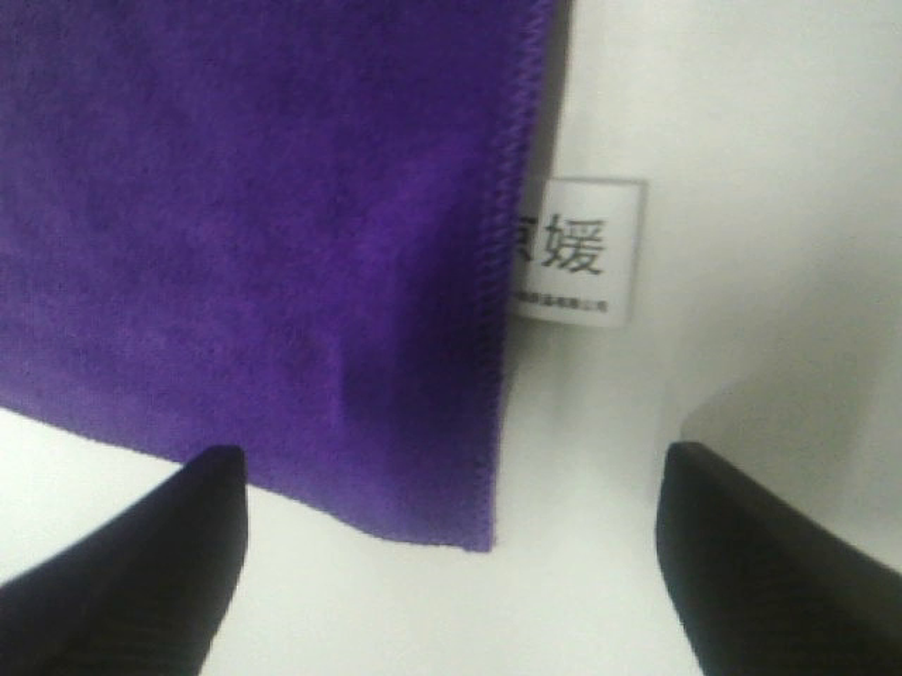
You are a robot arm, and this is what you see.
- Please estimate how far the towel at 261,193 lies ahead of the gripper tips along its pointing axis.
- Around 2.6 centimeters
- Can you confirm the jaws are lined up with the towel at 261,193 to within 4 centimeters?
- No
